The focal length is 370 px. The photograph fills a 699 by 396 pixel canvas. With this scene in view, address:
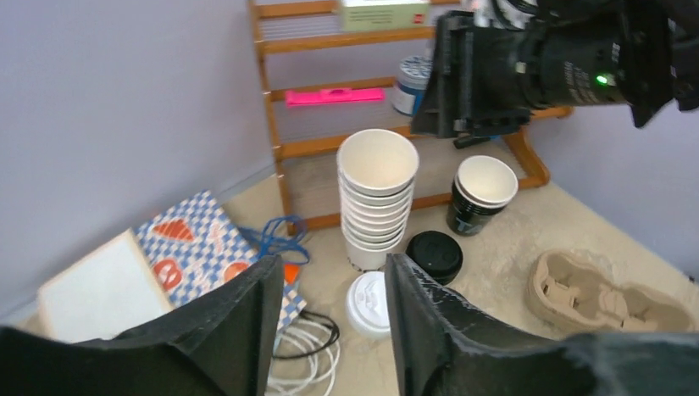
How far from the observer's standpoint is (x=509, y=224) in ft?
2.121

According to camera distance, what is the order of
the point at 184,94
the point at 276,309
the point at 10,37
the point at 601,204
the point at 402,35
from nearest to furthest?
the point at 276,309, the point at 10,37, the point at 402,35, the point at 184,94, the point at 601,204

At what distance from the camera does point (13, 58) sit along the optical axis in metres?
0.363

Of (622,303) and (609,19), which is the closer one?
(609,19)

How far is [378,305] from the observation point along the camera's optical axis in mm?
506

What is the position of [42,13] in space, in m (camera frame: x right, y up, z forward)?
(-0.297, 0.178, 0.356)

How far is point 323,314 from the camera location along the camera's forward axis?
54.0 cm

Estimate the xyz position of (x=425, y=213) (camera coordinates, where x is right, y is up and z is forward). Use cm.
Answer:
(13.6, -2.7, 64.8)

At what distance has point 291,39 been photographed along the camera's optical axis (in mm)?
446

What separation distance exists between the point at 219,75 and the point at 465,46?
0.369 meters

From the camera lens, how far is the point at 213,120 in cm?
56.3

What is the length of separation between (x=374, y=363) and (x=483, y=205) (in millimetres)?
270

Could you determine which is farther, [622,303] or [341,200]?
[622,303]

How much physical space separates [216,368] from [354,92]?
1.785 ft

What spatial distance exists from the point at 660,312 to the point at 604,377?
2.128ft

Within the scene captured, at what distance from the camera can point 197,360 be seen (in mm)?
67

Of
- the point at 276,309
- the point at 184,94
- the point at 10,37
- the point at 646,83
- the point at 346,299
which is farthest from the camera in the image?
the point at 346,299

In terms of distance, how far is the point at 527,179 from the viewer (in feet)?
2.243

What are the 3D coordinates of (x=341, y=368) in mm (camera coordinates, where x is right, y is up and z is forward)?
(-12, -234, 496)

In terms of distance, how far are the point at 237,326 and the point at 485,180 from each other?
506 millimetres

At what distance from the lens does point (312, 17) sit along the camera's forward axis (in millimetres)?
494

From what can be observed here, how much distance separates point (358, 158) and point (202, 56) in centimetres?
26.0

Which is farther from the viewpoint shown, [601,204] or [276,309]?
[601,204]
